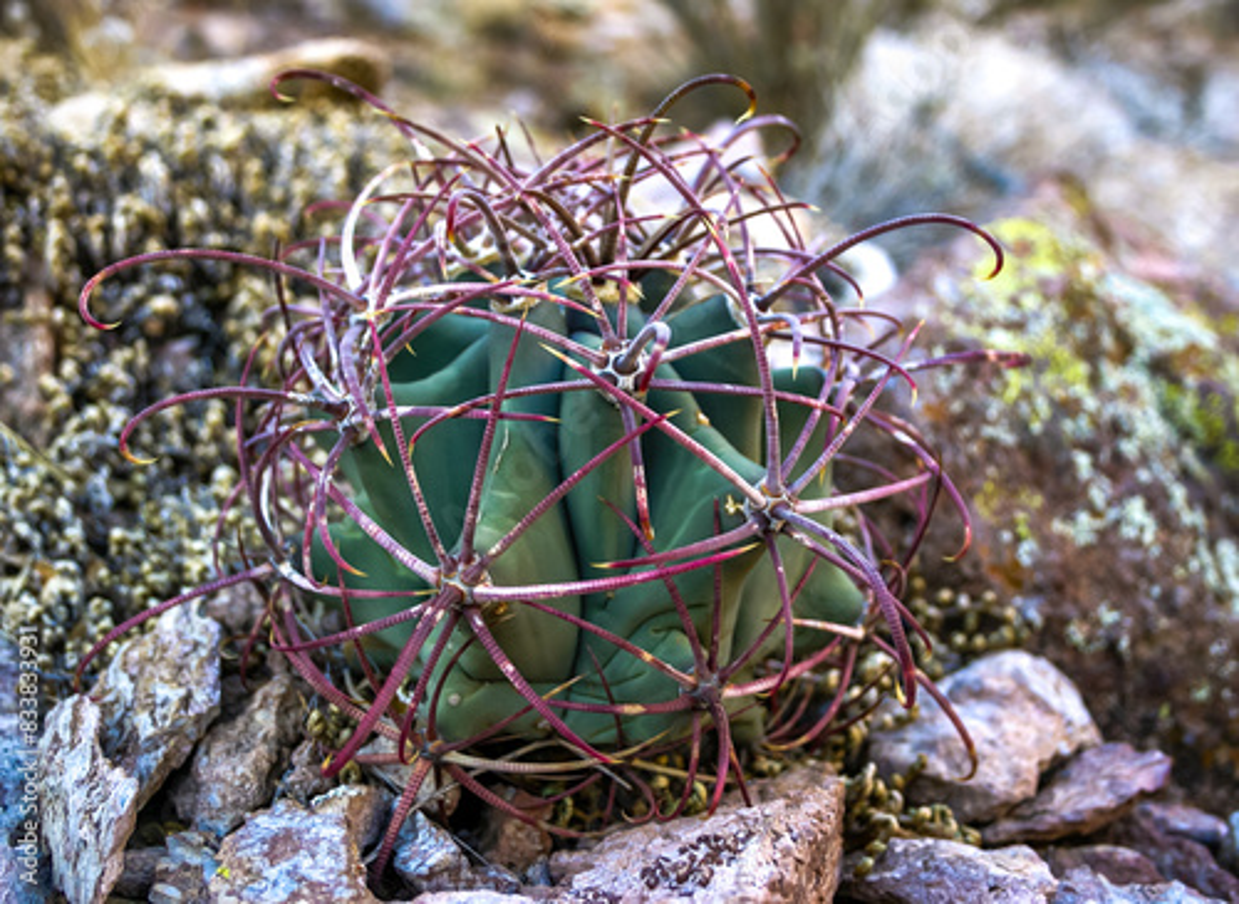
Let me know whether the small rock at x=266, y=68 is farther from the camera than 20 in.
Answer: yep
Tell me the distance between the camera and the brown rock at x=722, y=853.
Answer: It's about 11.5 in away.
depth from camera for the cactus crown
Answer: The cactus crown sits about 11.8 in away.
